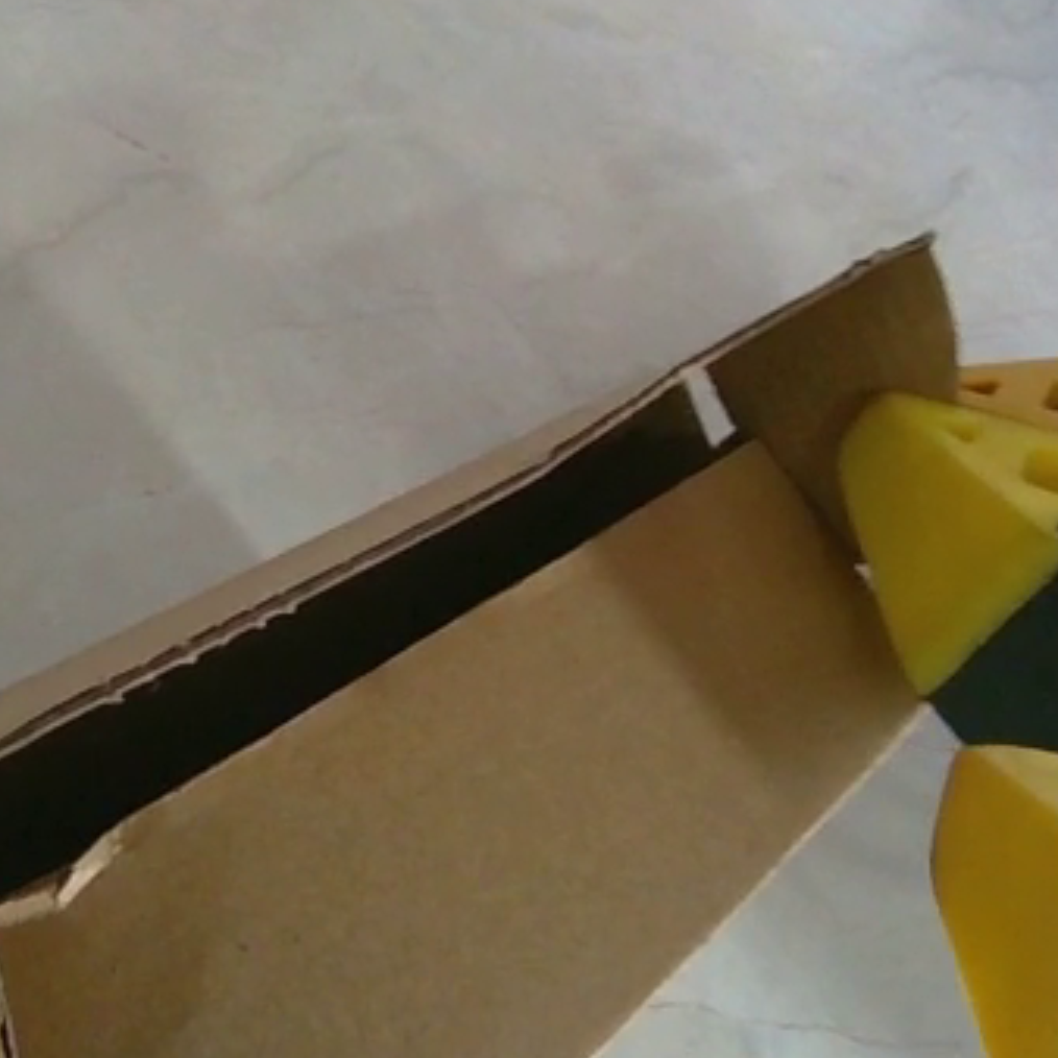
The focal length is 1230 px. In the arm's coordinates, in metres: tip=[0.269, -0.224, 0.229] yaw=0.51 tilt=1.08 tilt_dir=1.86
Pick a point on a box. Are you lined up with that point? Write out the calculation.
Box: pixel (377, 821)
Where the gripper would land if lowered vertically: (258, 913)
Gap right in the image ≈ 0.013 m
Gap up in the image ≈ 0.011 m
Image right, in the arm's axes = (cos(yaw), sin(yaw)) = (cos(0.51), sin(0.51)) = (0.873, 0.488)
Image up, in the arm's axes = (-sin(yaw), cos(yaw)) = (-0.488, 0.873)
Move = gap right × image right + gap up × image up = 0.013 × (0.873, 0.488) + 0.011 × (-0.488, 0.873) = (0.006, 0.016) m
New position = tip + move = (0.269, -0.224) + (0.006, 0.016) = (0.275, -0.208) m
Distance to move = √(0.006² + 0.016²) = 0.017 m
Lined up (within 0.02 m)? 0.017 < 0.02, so yes
